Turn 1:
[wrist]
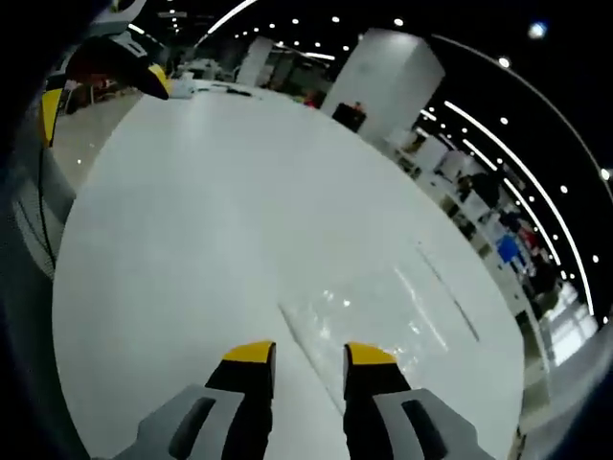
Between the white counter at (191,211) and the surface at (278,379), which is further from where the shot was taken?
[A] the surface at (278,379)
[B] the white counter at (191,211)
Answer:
[B]
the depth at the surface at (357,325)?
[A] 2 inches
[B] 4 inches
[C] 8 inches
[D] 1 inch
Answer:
[C]
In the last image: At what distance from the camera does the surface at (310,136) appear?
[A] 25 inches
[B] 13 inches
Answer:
[A]
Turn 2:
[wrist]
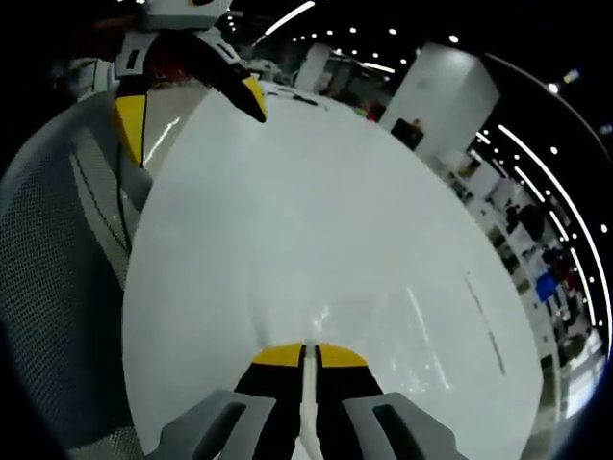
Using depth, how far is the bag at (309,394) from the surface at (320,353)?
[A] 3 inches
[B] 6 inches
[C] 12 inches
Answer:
[A]
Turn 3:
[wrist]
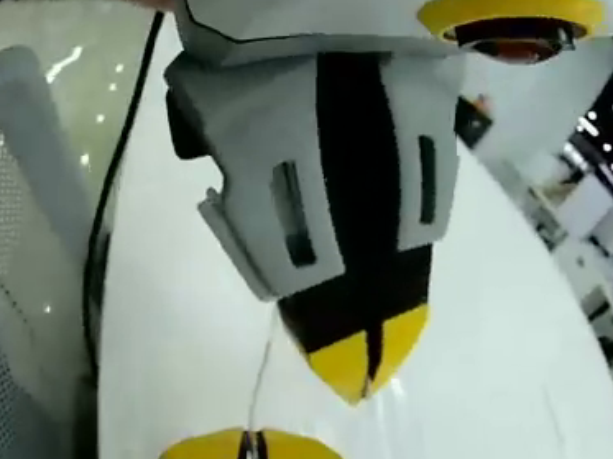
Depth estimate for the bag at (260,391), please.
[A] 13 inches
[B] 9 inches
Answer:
[B]
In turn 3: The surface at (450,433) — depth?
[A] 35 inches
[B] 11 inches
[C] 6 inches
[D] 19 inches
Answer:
[B]
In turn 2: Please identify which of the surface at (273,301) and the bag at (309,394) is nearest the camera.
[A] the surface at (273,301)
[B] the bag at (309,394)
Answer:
[B]
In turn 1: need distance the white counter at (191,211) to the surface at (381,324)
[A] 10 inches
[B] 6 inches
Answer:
[A]
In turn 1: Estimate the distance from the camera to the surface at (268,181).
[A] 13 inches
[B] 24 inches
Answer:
[A]
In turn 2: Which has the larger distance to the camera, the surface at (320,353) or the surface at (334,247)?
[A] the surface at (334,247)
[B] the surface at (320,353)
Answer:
[A]
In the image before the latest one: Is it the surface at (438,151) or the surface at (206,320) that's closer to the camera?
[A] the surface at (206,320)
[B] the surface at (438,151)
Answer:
[A]
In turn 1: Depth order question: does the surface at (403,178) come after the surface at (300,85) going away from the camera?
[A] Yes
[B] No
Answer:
[B]
